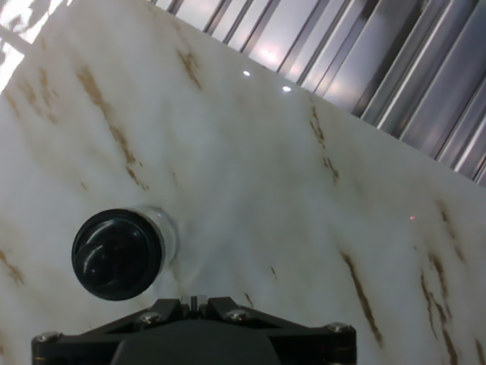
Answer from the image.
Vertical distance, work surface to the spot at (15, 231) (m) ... 0.000
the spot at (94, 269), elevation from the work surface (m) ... 0.147
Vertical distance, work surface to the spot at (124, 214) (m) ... 0.105
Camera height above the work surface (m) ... 0.431
